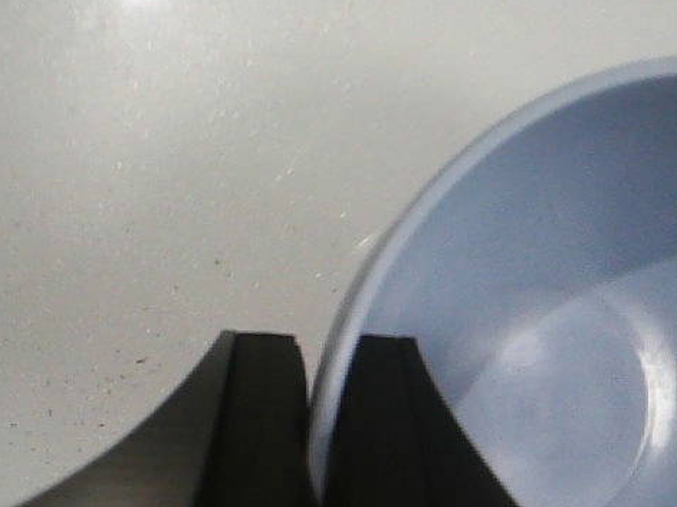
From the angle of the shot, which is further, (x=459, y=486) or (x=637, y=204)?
(x=637, y=204)

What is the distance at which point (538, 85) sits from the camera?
21.9 centimetres

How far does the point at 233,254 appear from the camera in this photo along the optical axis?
8.45 inches

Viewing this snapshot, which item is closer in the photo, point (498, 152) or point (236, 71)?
point (498, 152)

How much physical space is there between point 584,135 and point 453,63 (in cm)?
8.8

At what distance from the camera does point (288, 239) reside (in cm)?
21.5

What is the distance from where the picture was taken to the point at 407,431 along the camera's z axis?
0.09 metres

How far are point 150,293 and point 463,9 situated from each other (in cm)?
13.1

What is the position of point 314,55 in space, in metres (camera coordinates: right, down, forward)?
(-0.008, -0.062, 0.217)

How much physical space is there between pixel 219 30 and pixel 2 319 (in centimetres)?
11.0

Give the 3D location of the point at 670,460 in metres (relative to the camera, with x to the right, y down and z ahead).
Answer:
(0.076, 0.048, 0.168)

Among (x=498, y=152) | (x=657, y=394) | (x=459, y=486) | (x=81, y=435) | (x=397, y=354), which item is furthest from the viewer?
(x=81, y=435)

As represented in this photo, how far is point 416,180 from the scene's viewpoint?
21.7cm

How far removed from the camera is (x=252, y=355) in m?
0.11

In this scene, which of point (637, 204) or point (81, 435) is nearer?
point (637, 204)

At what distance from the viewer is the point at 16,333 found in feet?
0.69

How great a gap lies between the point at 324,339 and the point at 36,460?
0.302 feet

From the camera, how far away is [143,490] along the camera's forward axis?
0.243 feet

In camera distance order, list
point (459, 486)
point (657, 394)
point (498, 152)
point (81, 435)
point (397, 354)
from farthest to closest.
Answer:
point (81, 435), point (657, 394), point (498, 152), point (397, 354), point (459, 486)

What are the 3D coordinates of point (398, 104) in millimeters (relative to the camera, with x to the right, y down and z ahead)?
(19, -46, 218)

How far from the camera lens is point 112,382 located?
0.696 ft

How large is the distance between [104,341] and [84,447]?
32 mm

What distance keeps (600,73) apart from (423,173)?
0.06 m
